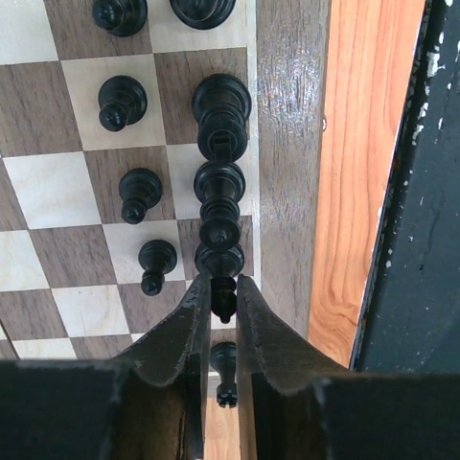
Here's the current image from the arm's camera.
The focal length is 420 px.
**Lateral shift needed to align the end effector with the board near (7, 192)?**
8.2cm to the left.

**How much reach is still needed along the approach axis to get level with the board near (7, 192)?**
Approx. 2.9cm.

